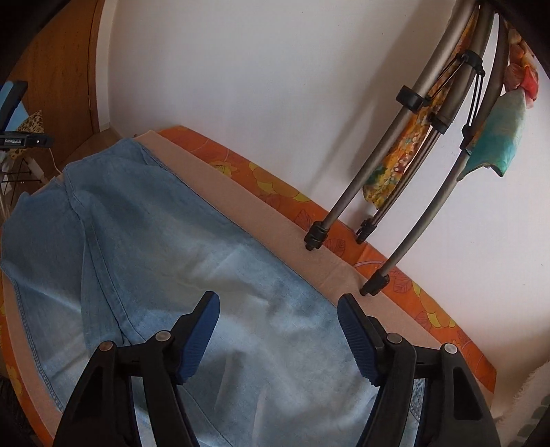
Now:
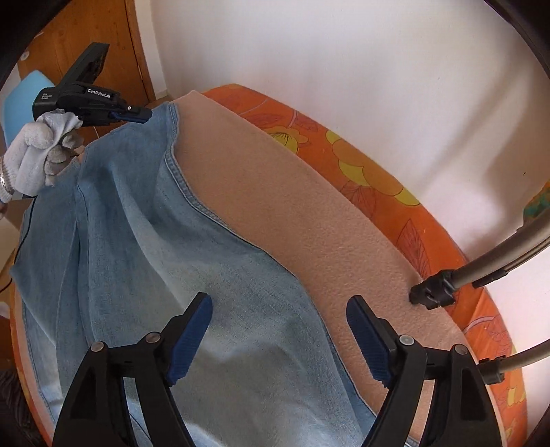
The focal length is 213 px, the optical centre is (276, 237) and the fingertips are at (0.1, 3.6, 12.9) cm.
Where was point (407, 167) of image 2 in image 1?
[301, 178]
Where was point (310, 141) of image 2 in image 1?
[239, 169]
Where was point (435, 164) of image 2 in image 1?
[317, 171]
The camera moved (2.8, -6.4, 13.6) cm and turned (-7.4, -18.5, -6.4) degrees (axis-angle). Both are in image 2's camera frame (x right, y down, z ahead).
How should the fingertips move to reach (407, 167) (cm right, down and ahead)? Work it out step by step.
In image 1: (301, 178)
Lens distortion: too large to triangulate
Depth by eye ≈ 18.8 cm
Right of the camera ≈ 14.1 cm
Down from the camera ≈ -7.5 cm
From the fingertips = (right, down, depth) - fingertips = (14.1, -7.5, 18.8) - (0.1, 3.6, 12.9) = (14.0, -11.1, 5.9) cm
Would the fingertips close on that exact spot? no
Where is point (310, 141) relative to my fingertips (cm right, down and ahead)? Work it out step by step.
In image 1: (239, 169)
Lens distortion: small
Corrected for the turn = (239, 169) rotated by (7.4, 18.5, 6.4) degrees = (318, 137)
Shift in x = 318 - 310 = 8 px, too small to triangulate
Depth by eye ≈ 24.2 cm
Right of the camera ≈ 4.2 cm
Down from the camera ≈ -11.9 cm
From the fingertips = (right, down, depth) - fingertips = (4.2, -11.9, 24.2) - (0.1, 3.6, 12.9) = (4.1, -15.5, 11.3) cm
Would the fingertips close on that exact spot? no
